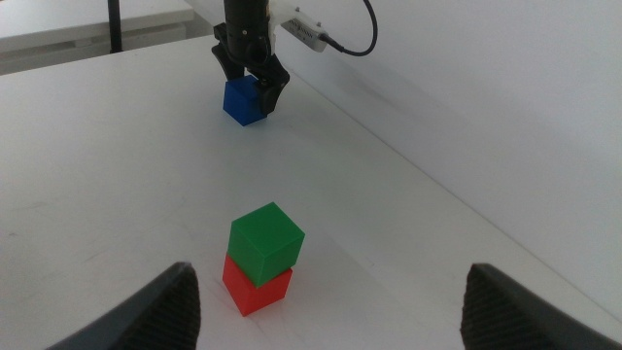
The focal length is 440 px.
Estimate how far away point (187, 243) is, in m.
0.503
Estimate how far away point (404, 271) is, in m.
0.550
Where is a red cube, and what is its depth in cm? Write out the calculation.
Pixel: (255, 290)
Endpoints: (223, 282), (284, 296)
Apparent size = √((284 − 223)² + (296 − 282)²) = 63 px
Real size ≈ 6.7 cm
Depth = focal length × real size / apparent size = 440 × 6.7 / 63 = 46.8 cm
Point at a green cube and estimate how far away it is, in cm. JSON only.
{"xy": [267, 238], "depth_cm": 40.4}
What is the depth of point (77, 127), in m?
0.592
